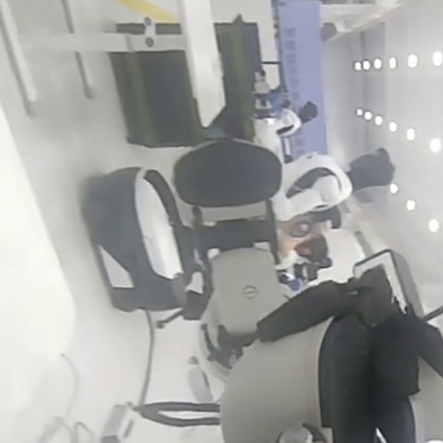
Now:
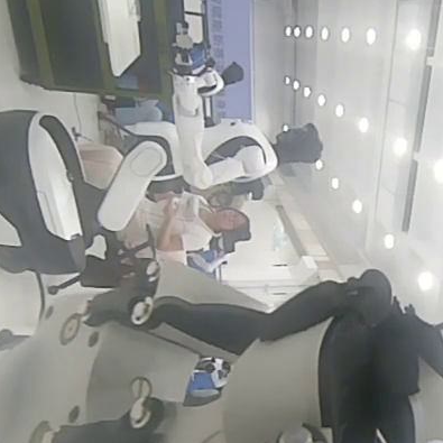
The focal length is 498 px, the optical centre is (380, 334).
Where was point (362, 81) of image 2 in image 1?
[432, 102]
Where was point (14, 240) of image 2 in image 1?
[126, 282]
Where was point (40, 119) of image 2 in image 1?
[145, 174]
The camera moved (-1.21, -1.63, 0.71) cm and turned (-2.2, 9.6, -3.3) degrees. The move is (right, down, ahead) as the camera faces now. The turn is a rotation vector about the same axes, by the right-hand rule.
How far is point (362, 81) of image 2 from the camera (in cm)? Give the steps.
Match in image 1: (432, 102)
Lens distortion: small
With the camera's turn undone = (432, 102) rotated by (2.2, -9.6, 3.3) degrees = (363, 81)
Shift in x = 363 - 362 = 1 px, too small to triangulate
Depth by eye ≈ 690.0 cm
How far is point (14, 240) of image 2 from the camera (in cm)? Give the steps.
Match in image 1: (126, 282)
Lens distortion: small
With the camera's turn undone = (126, 282) rotated by (2.2, -9.6, 3.3) degrees = (13, 237)
Shift in y = 237 - 240 = -3 px, too small to triangulate
Depth by eye ≈ 212.1 cm
